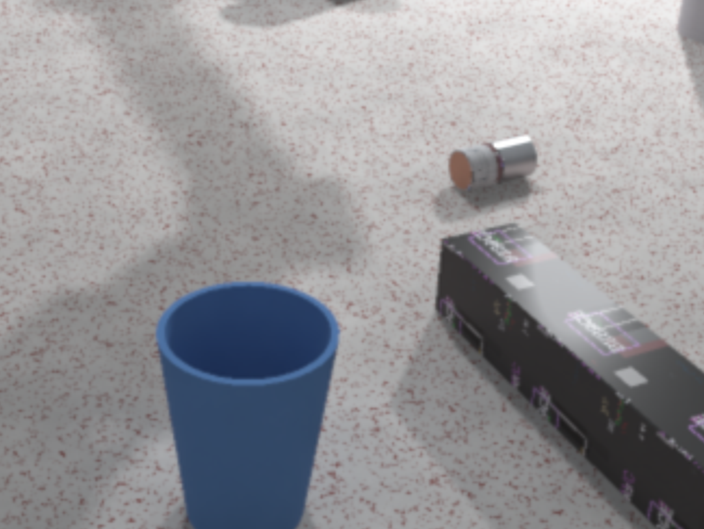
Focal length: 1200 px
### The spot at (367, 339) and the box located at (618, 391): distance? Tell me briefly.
They're about 14.1 centimeters apart.

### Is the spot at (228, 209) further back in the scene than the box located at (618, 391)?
Yes

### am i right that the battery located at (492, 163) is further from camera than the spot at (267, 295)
Yes

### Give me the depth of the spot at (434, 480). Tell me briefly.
That's 50.5 centimeters.

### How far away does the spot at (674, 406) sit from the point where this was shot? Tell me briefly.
Close to 48.6 centimeters.

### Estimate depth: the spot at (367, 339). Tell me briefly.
59.1 centimeters, roughly.

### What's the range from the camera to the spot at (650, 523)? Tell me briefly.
I'd say 49.0 centimeters.

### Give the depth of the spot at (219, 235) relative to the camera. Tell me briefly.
About 67.1 centimeters from the camera.

